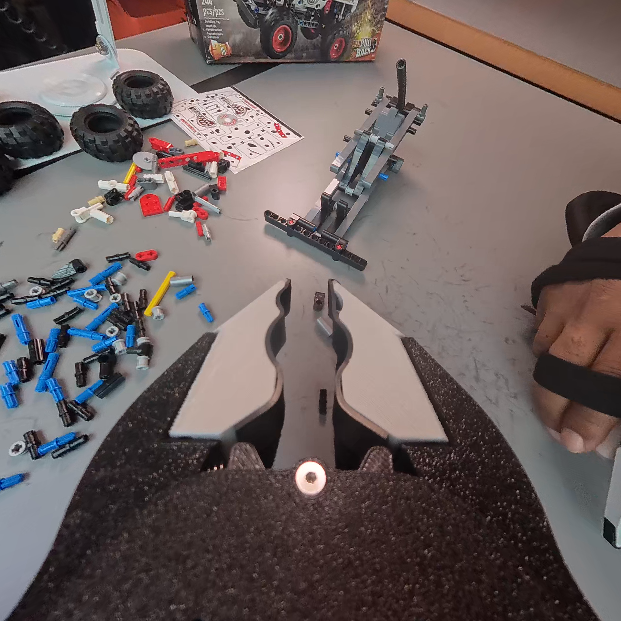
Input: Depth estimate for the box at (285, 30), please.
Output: 35.2 cm
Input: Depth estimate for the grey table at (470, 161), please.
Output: 33.1 cm
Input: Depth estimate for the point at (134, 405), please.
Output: 7.1 cm
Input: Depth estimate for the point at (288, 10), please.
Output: 33.7 cm
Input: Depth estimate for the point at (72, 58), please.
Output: 32.0 cm
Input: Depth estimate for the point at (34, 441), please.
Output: 14.7 cm
